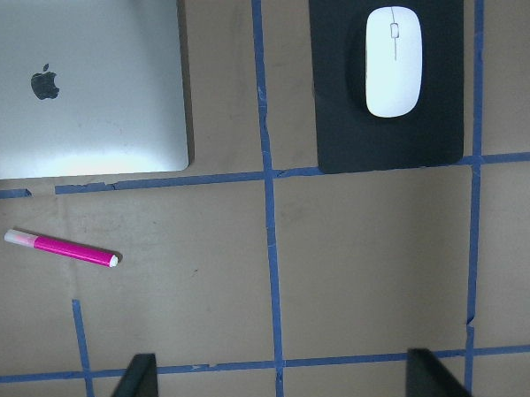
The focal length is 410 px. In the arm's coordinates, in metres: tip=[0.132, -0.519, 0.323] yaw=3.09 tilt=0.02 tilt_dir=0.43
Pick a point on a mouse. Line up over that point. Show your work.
Mouse: pixel (395, 59)
Going straight down, the gripper lands at: (265, 227)
Offset right in the picture ≈ 0.137 m
Offset up in the picture ≈ 0.180 m
Picture right, in the arm's axes = (cos(yaw), sin(yaw)) = (cos(3.09), sin(3.09)) = (-0.999, 0.052)
Picture up, in the arm's axes = (-sin(yaw), cos(yaw)) = (-0.052, -0.999)
Move = offset right × picture right + offset up × picture up = 0.137 × (-0.999, 0.052) + 0.180 × (-0.052, -0.999) = (-0.146, -0.173) m
Target = tip + move = (0.132, -0.519) + (-0.146, -0.173) = (-0.014, -0.692) m
Length of the move = √((-0.146)² + (-0.173)²) = 0.226 m
Lined up to begin with (within 0.02 m)? 0.226 ≥ 0.02, so no
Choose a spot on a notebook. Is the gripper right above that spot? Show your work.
Notebook: pixel (71, 87)
Going straight down, the gripper lands at: (265, 227)
Offset right in the picture ≈ -0.213 m
Offset up in the picture ≈ 0.162 m
Picture right, in the arm's axes = (cos(yaw), sin(yaw)) = (cos(3.09), sin(3.09)) = (-0.999, 0.052)
Picture up, in the arm's axes = (-sin(yaw), cos(yaw)) = (-0.052, -0.999)
Move = offset right × picture right + offset up × picture up = -0.213 × (-0.999, 0.052) + 0.162 × (-0.052, -0.999) = (0.204, -0.173) m
Target = tip + move = (0.132, -0.519) + (0.204, -0.173) = (0.336, -0.692) m
Length of the move = √(0.204² + (-0.173)²) = 0.267 m
Lined up (within 0.02 m)? 0.267 ≥ 0.02, so no
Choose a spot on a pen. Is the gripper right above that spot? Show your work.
Pen: pixel (62, 248)
Going straight down, the gripper lands at: (265, 227)
Offset right in the picture ≈ -0.240 m
Offset up in the picture ≈ -0.021 m
Picture right, in the arm's axes = (cos(yaw), sin(yaw)) = (cos(3.09), sin(3.09)) = (-0.999, 0.052)
Picture up, in the arm's axes = (-sin(yaw), cos(yaw)) = (-0.052, -0.999)
Move = offset right × picture right + offset up × picture up = -0.240 × (-0.999, 0.052) + (-0.021) × (-0.052, -0.999) = (0.241, 0.008) m
Target = tip + move = (0.132, -0.519) + (0.241, 0.008) = (0.373, -0.511) m
Length of the move = √(0.241² + 0.008²) = 0.241 m
Lined up (within 0.02 m)? 0.241 ≥ 0.02, so no
